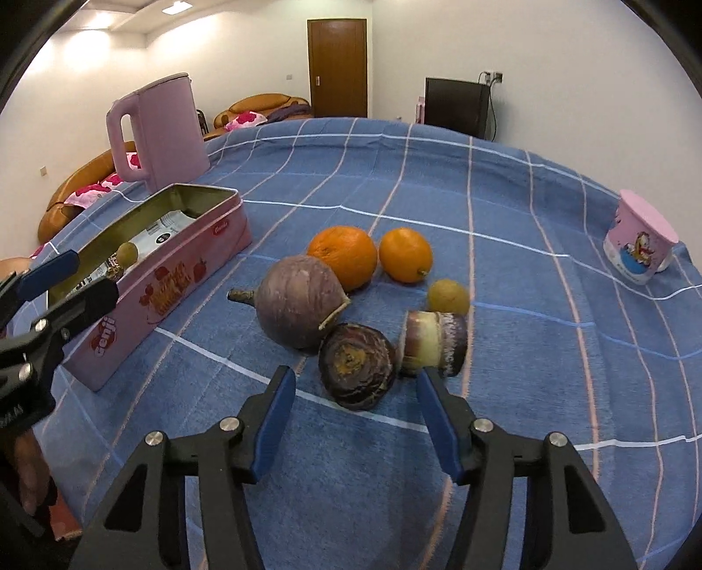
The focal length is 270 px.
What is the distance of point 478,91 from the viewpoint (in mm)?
1021

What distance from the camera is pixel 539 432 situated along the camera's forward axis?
4.09 inches

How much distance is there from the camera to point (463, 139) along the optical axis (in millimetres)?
301

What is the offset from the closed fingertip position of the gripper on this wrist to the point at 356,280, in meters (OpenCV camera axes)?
(0.000, -0.050, 0.038)

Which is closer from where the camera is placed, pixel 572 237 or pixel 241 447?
pixel 241 447

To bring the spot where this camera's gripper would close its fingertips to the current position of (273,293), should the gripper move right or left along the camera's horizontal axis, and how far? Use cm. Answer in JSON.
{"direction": "left", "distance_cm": 3.8}

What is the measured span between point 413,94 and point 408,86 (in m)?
0.187

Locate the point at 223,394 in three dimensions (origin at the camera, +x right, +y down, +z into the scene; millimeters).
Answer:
(-70, 50, 126)

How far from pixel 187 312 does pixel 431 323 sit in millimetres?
162

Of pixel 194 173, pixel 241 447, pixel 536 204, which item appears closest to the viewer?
pixel 241 447

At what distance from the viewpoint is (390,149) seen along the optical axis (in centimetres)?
32.7

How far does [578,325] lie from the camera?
14.5 centimetres

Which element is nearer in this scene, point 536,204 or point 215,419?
point 215,419

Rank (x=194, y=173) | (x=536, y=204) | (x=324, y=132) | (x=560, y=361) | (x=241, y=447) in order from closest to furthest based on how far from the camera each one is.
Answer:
(x=241, y=447)
(x=560, y=361)
(x=536, y=204)
(x=324, y=132)
(x=194, y=173)

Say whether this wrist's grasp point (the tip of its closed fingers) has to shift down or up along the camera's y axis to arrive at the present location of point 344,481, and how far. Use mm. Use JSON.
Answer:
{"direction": "down", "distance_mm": 42}

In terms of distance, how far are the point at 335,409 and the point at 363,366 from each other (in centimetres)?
2.9

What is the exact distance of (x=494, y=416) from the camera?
11.5cm

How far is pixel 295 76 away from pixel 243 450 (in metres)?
4.471

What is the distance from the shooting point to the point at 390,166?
32.5cm

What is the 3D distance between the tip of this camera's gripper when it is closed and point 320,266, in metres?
0.057

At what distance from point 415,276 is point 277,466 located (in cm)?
13.8

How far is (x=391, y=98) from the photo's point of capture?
2658mm

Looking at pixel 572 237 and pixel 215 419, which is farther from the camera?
pixel 572 237

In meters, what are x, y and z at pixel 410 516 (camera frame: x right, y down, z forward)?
(0.024, 0.091, 0.086)

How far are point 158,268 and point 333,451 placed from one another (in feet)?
0.526

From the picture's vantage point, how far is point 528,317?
15.6 cm

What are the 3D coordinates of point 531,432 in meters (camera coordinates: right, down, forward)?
(0.092, 0.068, 0.105)
